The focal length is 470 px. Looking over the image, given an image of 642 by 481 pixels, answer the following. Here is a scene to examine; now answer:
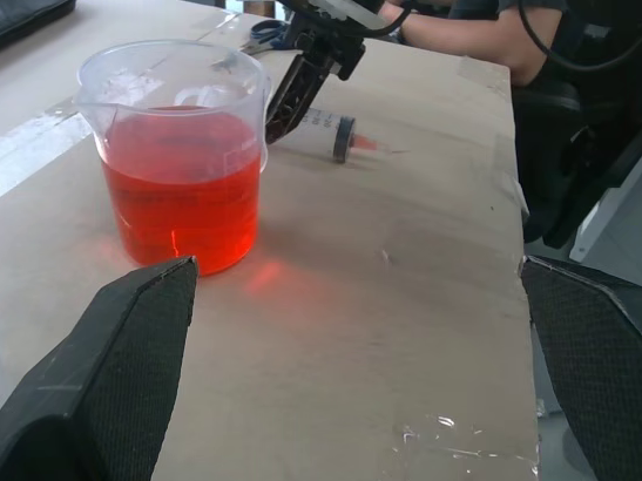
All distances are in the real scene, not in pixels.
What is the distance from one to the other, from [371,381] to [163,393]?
15.3 cm

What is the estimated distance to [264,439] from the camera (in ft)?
0.616

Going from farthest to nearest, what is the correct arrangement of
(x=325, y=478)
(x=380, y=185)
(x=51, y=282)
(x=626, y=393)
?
(x=380, y=185) > (x=51, y=282) > (x=325, y=478) > (x=626, y=393)

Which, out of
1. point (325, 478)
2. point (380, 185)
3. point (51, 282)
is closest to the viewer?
point (325, 478)

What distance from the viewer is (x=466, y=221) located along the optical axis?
319 mm

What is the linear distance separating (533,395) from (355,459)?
97mm

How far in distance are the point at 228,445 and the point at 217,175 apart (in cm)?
11.9

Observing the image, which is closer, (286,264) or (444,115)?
(286,264)

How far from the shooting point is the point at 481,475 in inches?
7.61

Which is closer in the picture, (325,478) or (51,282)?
(325,478)

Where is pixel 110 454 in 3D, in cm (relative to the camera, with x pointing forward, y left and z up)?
(6.1, 2.8, -2.8)

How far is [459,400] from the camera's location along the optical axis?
8.54 inches

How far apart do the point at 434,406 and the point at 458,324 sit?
5.4 cm

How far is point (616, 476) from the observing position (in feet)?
0.225

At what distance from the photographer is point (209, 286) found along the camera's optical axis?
246mm

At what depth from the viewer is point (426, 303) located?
0.845ft

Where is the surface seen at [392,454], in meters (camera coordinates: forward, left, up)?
(0.192, -0.030, -0.089)

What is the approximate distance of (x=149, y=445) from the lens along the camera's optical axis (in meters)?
0.072

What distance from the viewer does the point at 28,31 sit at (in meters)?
0.466

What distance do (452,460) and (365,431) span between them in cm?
3.8

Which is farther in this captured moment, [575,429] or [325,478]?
[325,478]

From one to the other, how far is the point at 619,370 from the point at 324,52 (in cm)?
28.6

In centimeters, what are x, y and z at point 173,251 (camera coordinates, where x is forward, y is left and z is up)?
(24.4, 7.7, -0.6)
